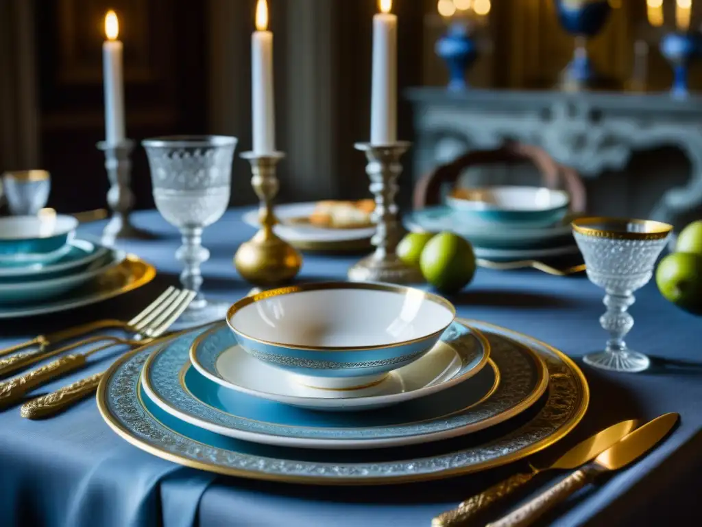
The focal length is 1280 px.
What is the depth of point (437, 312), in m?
0.940
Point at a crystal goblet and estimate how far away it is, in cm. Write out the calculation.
Pixel: (192, 203)
Endpoints: (188, 136), (199, 324)
Apparent size = √((199 - 188)² + (324 - 136)²) = 188 px
Actual size ≈ 16.6 cm
Depth = focal length · actual size / apparent size = 1280 · 16.6 / 188 = 113.0 cm
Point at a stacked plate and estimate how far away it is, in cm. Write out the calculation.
Pixel: (343, 391)
Endpoints: (97, 395), (585, 388)
Apparent size = √((585 - 97)² + (395 - 388)²) = 488 px
Actual size ≈ 32.4 cm
Depth = focal length · actual size / apparent size = 1280 · 32.4 / 488 = 85.0 cm
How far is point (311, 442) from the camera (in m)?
0.777
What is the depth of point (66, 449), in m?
0.813
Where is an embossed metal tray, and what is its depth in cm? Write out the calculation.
Pixel: (346, 464)
Endpoints: (121, 436), (578, 422)
Apparent size = √((578 - 121)² + (436 - 422)²) = 457 px
Actual size ≈ 28.4 cm
Depth = focal length · actual size / apparent size = 1280 · 28.4 / 457 = 79.5 cm
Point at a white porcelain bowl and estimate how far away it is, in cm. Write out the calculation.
Pixel: (341, 330)
Endpoints: (235, 332), (448, 326)
Apparent size = √((448 - 235)² + (332 - 326)²) = 213 px
Actual size ≈ 15.9 cm
Depth = focal length · actual size / apparent size = 1280 · 15.9 / 213 = 95.5 cm
